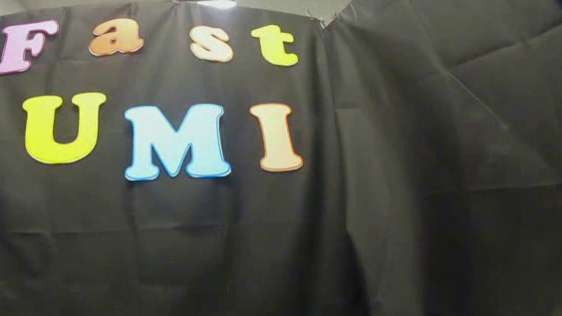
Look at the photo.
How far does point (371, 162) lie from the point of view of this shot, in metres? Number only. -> 1.060
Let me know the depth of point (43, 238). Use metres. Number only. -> 0.780
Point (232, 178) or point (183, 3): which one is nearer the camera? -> point (232, 178)
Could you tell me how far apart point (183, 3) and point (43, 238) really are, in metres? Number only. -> 1.321
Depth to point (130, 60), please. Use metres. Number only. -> 1.146
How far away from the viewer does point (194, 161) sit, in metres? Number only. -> 1.051
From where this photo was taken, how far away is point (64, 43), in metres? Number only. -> 1.083
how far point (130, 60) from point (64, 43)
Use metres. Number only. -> 0.320
